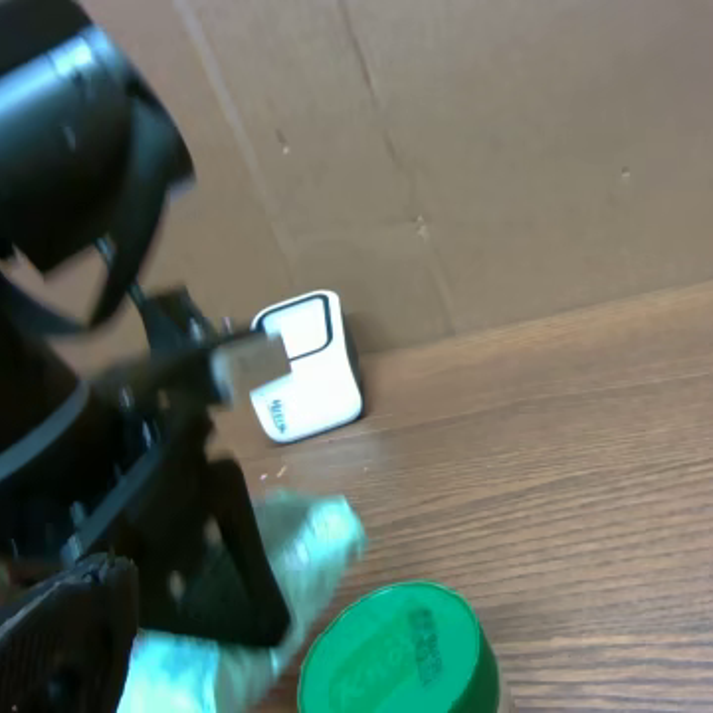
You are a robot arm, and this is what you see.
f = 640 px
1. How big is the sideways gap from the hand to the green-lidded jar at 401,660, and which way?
left by 1.7cm
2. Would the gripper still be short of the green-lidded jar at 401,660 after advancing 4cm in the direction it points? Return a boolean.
true
